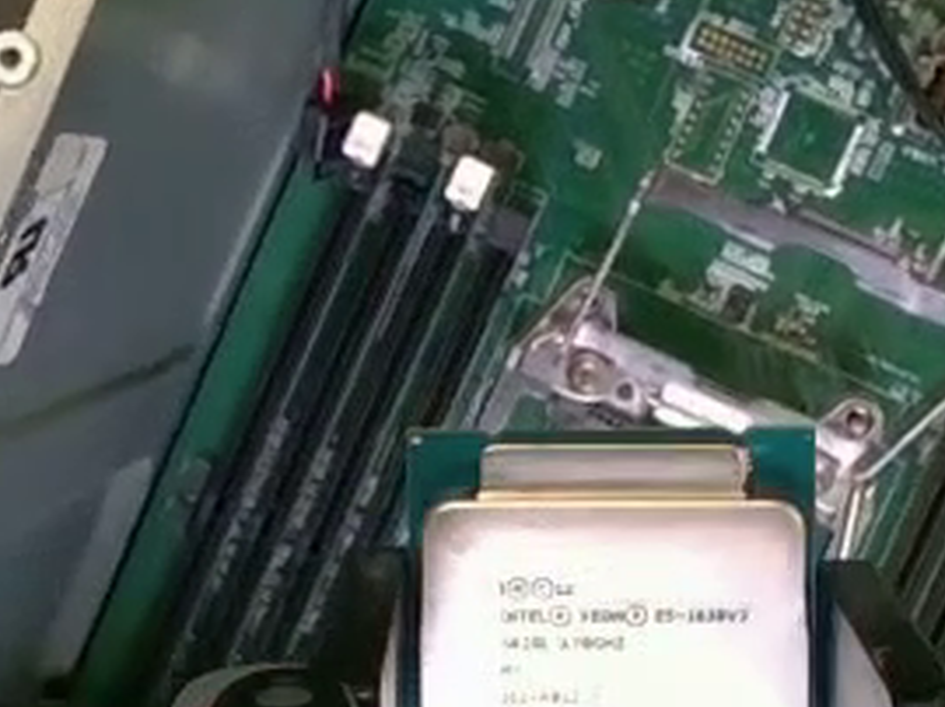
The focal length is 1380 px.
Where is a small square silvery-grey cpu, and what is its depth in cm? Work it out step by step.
Position in the image: (614, 617)
Endpoints: (421, 666), (810, 666)
Size in the image = 810 − 421 = 389 px
Physical size ≈ 3.9 cm
Distance = focal length × physical size / size in the image = 1380 × 3.9 / 389 = 13.8 cm
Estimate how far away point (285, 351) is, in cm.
26.6
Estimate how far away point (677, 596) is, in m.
0.14
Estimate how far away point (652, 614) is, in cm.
13.9
